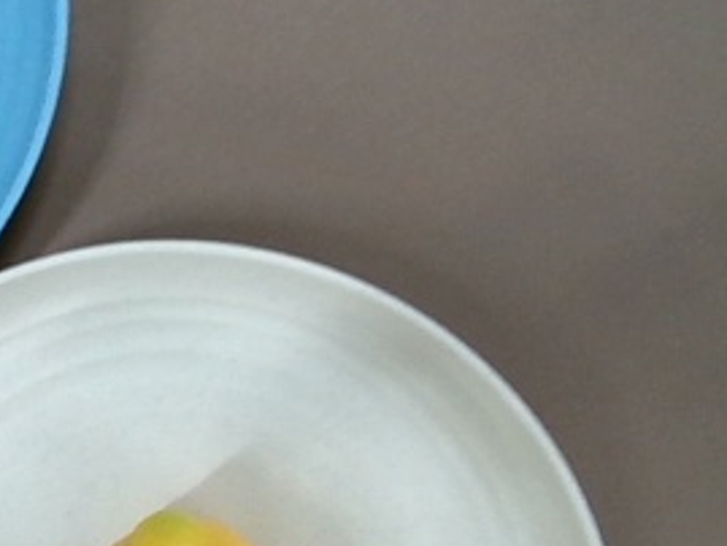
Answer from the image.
I need the actual distance from the spot at column 133, row 412 to the spot at column 628, row 109, not the on-screen one.
A. 149 millimetres
B. 281 millimetres
A.
Tell me the distance between the camera and the spot at column 382, row 347.
A. 263 millimetres
B. 159 millimetres
C. 58 millimetres
D. 96 millimetres
A.
please estimate depth for the spot at column 36, row 244
A. 266 millimetres
B. 411 millimetres
C. 172 millimetres
A.
Need depth of the spot at column 704, row 425 from the camera.
A. 156 millimetres
B. 82 millimetres
C. 562 millimetres
D. 296 millimetres
D.
Report the depth value at the spot at column 628, row 109.
A. 169 millimetres
B. 287 millimetres
C. 486 millimetres
D. 825 millimetres
B.
